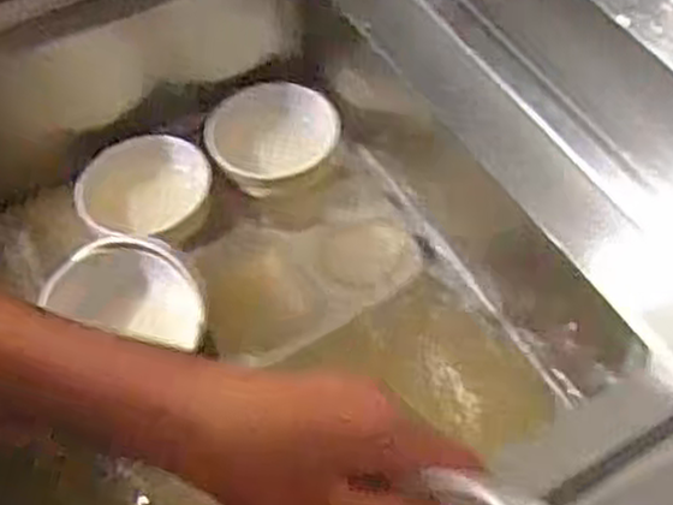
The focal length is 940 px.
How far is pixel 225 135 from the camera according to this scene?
882 millimetres

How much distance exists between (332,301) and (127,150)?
8.60 inches

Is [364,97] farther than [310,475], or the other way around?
[364,97]

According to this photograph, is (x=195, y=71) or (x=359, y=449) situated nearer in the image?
(x=359, y=449)

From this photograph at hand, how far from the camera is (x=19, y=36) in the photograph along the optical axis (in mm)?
843

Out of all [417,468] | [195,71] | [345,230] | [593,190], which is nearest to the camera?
[417,468]

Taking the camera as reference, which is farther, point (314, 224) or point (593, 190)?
point (314, 224)

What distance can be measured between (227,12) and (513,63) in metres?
0.282

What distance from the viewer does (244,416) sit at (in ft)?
1.163

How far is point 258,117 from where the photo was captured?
0.874 m

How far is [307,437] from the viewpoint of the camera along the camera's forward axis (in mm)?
350

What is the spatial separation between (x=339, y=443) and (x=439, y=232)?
0.450 meters

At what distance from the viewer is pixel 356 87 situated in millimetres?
842

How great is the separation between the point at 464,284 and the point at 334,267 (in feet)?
0.363

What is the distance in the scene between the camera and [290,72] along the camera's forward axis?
86.2 cm

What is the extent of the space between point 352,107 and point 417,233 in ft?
0.473

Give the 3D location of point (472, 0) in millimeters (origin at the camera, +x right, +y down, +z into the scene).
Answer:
(108, -200, 739)

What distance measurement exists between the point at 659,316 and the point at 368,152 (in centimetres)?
32.5

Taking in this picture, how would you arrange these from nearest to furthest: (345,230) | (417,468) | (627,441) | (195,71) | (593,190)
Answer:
(417,468) < (627,441) < (593,190) < (345,230) < (195,71)

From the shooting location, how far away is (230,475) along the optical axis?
358mm

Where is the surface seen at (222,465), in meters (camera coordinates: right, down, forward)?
(-0.043, 0.081, 0.357)

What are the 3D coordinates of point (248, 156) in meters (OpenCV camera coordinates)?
(-0.083, -0.090, 0.889)

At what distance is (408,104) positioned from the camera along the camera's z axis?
2.726ft
